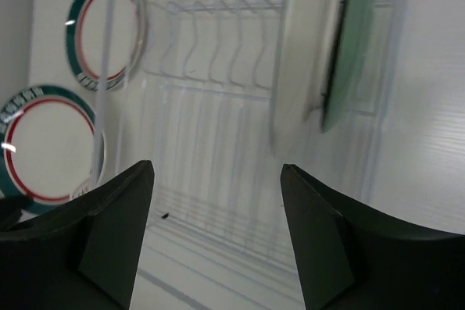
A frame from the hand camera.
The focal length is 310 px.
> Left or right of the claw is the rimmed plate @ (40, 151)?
Looks like left.
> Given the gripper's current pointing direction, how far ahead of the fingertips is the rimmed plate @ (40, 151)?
About 21 centimeters.
